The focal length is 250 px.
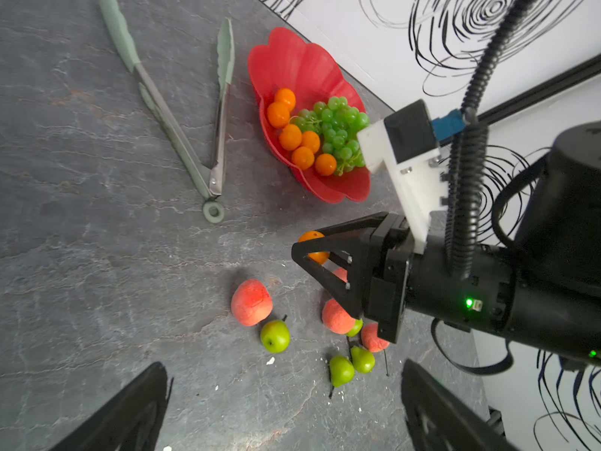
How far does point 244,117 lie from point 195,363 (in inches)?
11.01

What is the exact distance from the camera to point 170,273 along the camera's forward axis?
0.767 feet

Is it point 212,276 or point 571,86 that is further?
point 571,86

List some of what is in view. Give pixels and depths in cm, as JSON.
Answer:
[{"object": "peaches", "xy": [251, 303], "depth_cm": 24.4}]

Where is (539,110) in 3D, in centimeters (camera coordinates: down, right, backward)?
(-28.1, 62.4, -70.5)

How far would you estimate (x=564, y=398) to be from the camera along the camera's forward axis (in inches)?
23.12

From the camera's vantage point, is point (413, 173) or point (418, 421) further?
point (413, 173)

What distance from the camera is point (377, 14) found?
0.51 metres

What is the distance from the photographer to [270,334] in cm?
26.3

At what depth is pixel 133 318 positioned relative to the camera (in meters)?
0.21

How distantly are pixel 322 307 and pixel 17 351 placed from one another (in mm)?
294

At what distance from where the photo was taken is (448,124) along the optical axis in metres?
0.16

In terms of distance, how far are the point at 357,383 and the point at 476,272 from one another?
268 mm

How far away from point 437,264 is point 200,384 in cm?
22.3

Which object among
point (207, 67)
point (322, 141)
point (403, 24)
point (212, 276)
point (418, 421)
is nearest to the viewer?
point (418, 421)

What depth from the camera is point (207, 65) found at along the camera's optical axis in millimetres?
320

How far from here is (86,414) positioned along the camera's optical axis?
17.3 centimetres

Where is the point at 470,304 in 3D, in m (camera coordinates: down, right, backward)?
(0.048, 0.110, -0.171)
